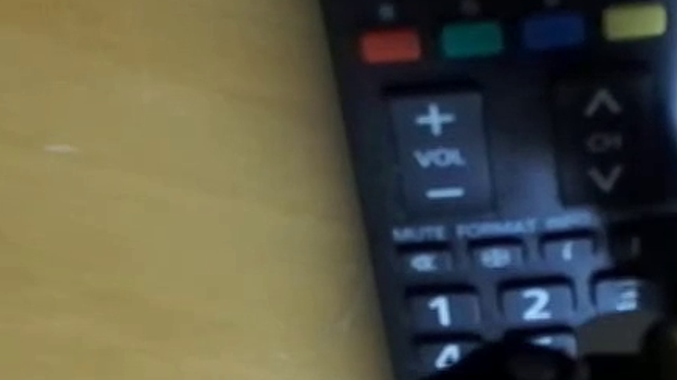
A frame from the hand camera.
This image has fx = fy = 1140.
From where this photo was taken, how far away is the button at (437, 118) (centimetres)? 15.9
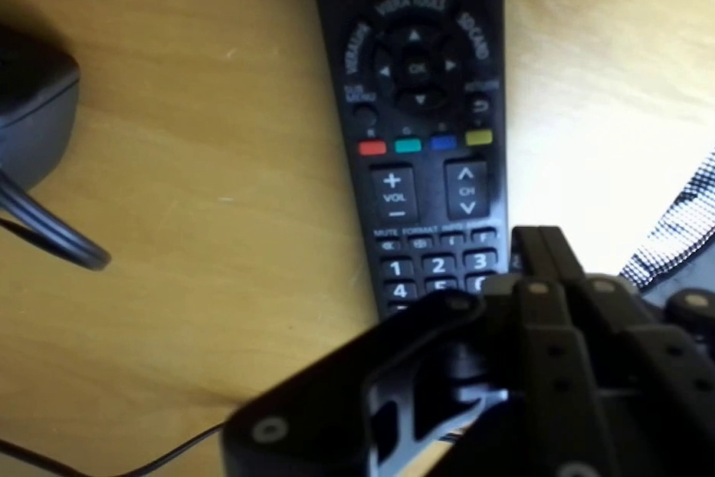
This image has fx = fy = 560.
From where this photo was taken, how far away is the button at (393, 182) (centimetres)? 17.8
